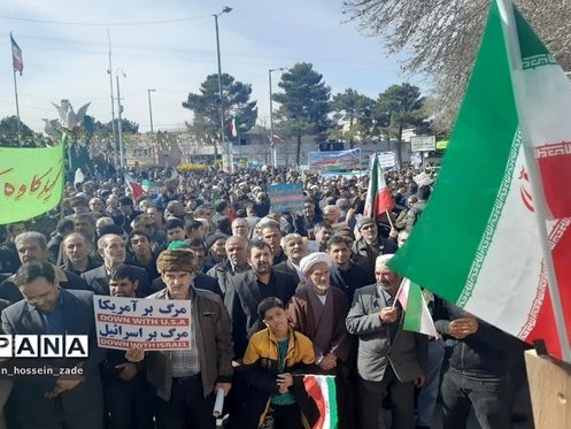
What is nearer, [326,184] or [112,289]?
[112,289]

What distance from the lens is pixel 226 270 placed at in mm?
4767

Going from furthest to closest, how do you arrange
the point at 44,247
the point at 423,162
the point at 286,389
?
the point at 423,162, the point at 44,247, the point at 286,389

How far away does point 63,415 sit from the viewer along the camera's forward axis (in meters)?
3.10

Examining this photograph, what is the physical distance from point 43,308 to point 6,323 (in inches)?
8.7

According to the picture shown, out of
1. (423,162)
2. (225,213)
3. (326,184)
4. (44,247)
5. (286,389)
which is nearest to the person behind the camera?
(286,389)

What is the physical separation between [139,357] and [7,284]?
1806 millimetres

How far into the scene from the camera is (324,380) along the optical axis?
2958mm

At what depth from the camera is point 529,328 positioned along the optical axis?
1582 millimetres

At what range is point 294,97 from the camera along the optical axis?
60.9m

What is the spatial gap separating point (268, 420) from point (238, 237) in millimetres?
1980

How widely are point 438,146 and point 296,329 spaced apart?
32.5 m

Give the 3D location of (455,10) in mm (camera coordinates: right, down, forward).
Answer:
(3097, -3708, 9051)

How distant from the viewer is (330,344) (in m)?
3.52

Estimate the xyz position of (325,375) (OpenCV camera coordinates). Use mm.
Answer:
(257, 1030, 3123)

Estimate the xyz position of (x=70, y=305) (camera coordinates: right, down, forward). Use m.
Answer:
(-1.40, 0.59, 3.14)

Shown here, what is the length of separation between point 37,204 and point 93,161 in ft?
65.3

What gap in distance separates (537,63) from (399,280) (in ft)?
6.62

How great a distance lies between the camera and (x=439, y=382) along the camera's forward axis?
4356 millimetres

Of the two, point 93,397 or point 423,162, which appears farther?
point 423,162

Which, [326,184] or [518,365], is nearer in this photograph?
[518,365]

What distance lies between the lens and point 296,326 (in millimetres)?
3451

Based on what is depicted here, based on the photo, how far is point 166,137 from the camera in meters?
60.0
